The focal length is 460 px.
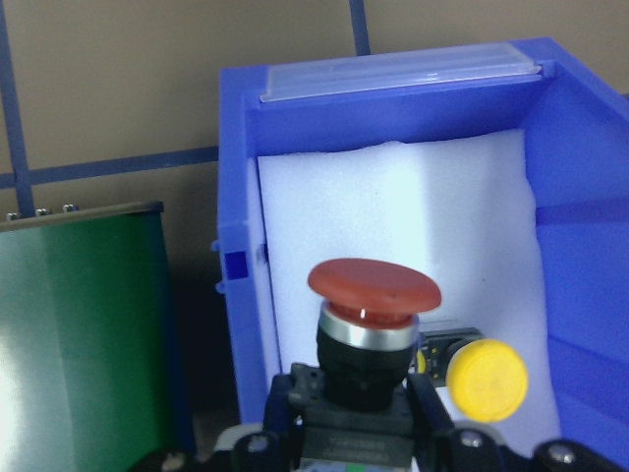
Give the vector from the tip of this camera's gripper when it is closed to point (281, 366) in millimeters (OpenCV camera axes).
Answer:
(-33, 21, 118)

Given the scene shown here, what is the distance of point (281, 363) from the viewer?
0.28 m

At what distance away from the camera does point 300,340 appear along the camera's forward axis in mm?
280

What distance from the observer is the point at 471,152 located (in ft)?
0.95

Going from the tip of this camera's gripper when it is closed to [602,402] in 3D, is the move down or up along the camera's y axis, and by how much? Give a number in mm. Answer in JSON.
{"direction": "down", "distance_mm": 36}

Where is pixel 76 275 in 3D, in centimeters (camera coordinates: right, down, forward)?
(-12.3, 2.0, 23.3)

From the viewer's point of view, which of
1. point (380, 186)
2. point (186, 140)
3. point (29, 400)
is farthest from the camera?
point (186, 140)

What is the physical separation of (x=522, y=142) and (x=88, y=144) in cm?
28.2

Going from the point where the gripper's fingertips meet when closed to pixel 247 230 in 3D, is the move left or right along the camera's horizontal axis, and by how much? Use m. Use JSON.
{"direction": "left", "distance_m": 0.038}

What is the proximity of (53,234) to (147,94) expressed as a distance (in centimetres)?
11.9

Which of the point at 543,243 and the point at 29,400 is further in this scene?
the point at 543,243

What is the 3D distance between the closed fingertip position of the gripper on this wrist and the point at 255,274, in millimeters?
57

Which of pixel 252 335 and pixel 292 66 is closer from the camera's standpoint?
pixel 252 335

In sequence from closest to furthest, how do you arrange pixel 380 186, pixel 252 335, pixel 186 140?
1. pixel 252 335
2. pixel 380 186
3. pixel 186 140

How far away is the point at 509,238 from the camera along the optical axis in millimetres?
292

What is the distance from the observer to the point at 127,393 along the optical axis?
234mm

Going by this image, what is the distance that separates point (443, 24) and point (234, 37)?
0.477 feet

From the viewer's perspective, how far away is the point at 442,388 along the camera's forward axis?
0.858ft

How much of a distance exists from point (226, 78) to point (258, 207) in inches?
2.91

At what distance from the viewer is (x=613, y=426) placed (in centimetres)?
24.9

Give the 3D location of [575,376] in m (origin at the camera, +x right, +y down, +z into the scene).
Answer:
(0.156, 0.084, 0.274)

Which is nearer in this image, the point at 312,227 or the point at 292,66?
the point at 292,66

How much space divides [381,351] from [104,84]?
0.879ft

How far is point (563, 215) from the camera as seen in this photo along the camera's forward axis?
0.27 metres

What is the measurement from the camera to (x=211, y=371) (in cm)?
30.8

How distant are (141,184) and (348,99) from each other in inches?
5.92

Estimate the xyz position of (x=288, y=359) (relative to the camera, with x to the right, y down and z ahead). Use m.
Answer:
(-0.017, 0.075, 0.278)
